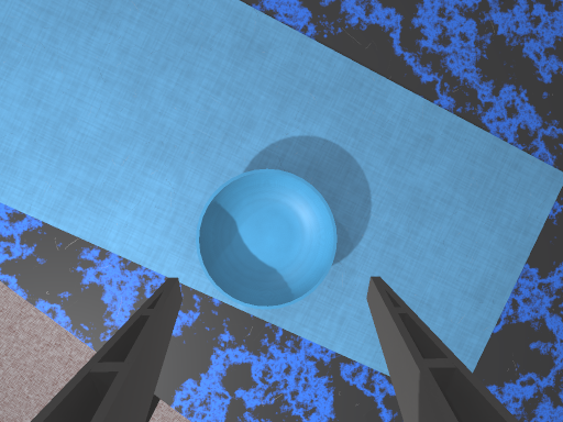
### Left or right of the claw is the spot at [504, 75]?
right

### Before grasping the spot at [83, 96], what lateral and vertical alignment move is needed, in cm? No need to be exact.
19 cm left, then 6 cm up

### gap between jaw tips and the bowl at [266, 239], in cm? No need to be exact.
~17 cm

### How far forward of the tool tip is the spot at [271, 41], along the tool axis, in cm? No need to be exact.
~25 cm

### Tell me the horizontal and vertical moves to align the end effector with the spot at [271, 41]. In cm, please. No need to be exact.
0 cm left, then 11 cm up

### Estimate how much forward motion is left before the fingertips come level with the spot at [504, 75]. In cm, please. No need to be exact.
~25 cm

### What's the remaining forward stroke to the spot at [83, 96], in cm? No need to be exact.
~22 cm

